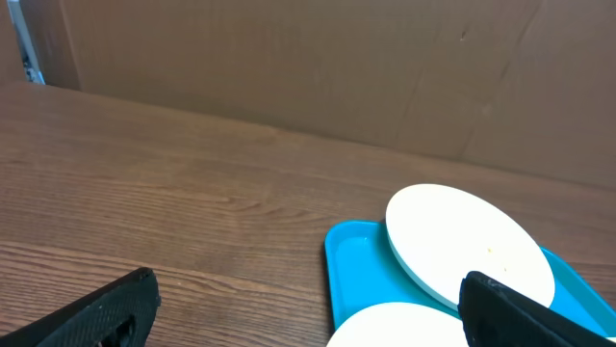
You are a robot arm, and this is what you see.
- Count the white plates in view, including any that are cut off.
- Two white plates.
- Determine the left-right offset of the tray located at (x=351, y=260) from the fingertips. Give it in cm. Tell me briefly.
- Maybe 4.6 cm to the right.
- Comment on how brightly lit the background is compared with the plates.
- The background is dimmer; the plates look very bright.
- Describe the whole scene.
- A brown wood-grain surface fills much of the view, with a plain brownish-grey surface behind it. On the right, two white, rounded plates rest in a bright blue container, the nearer one cut off by the bottom of the frame. Dark gripper fingertips show at the lower left and lower right.
- Give the along-axis distance from the fingertip plane to the tray located at (x=351, y=260). Give it in cm. Answer in a sentence.
- It's 19.1 cm.
